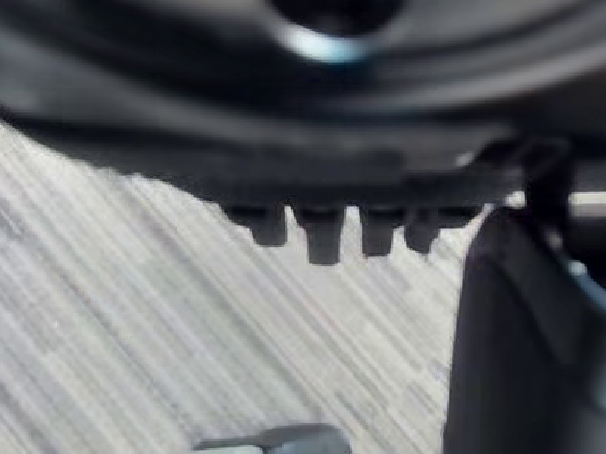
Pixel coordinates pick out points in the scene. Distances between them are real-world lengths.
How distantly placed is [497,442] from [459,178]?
1.53 inches

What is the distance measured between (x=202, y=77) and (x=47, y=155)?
66.4 centimetres

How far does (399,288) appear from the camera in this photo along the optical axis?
0.600 meters

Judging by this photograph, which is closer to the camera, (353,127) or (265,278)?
(353,127)

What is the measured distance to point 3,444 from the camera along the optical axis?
52.5cm

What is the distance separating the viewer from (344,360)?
567 millimetres

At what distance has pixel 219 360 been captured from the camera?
22.06 inches

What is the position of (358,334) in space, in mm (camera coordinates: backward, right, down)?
(-578, 75, 147)

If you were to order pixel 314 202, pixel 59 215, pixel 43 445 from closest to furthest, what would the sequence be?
pixel 314 202
pixel 43 445
pixel 59 215

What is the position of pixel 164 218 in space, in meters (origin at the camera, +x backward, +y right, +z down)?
(-0.610, -0.179, -0.008)

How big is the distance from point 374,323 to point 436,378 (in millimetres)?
114

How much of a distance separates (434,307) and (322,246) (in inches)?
19.57

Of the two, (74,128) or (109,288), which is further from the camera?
(109,288)

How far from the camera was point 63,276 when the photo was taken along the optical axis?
1.912ft

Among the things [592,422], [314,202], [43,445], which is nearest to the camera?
[592,422]

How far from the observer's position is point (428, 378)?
1.855ft

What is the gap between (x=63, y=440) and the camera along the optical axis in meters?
0.528

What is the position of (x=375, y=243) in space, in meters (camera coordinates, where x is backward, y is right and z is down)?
(-0.111, 0.019, 0.005)

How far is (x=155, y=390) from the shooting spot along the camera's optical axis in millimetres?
547

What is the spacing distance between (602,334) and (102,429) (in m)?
0.604

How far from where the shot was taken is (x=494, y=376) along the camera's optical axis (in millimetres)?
60

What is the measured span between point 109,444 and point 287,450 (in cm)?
20.9
